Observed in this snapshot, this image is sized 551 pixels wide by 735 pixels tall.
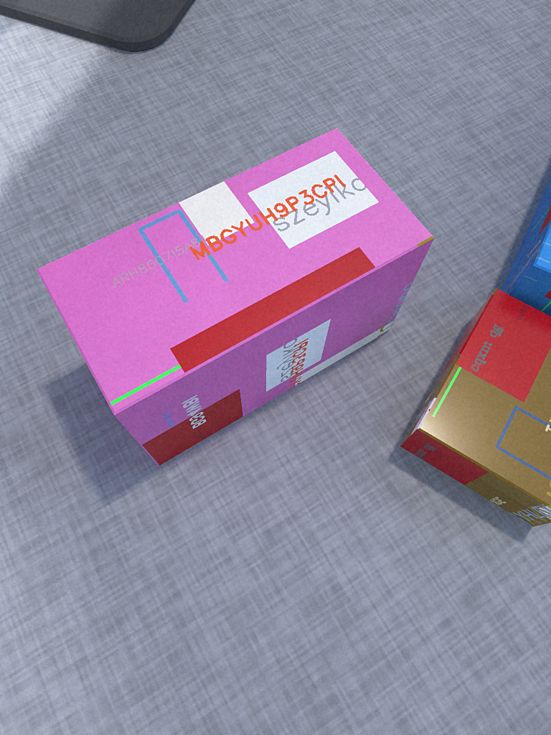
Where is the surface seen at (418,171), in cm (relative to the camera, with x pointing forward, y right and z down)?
(31.7, 8.6, -11.7)

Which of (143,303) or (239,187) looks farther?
(239,187)

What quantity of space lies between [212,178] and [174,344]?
0.545ft

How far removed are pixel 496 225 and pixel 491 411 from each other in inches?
5.13

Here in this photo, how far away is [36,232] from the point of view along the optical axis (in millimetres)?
295

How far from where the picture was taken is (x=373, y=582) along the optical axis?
0.753 feet

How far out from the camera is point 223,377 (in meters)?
0.200

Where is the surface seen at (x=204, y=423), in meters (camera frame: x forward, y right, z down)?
(0.231, -0.031, 0.024)

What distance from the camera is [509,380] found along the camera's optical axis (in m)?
0.233

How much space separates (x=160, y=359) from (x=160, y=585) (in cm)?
10.8

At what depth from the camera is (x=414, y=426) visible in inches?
9.49

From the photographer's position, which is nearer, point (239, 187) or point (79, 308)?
point (79, 308)

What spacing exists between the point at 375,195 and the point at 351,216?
0.047 ft

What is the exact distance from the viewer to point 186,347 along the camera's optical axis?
182 millimetres

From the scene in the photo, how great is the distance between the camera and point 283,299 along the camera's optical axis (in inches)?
7.48

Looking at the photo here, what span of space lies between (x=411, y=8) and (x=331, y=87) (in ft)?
0.326

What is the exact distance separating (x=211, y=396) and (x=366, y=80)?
0.839 ft

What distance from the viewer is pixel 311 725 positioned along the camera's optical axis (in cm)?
20.9

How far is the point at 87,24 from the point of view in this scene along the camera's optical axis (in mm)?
346

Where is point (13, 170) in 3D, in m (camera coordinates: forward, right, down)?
(0.312, -0.154, -0.116)
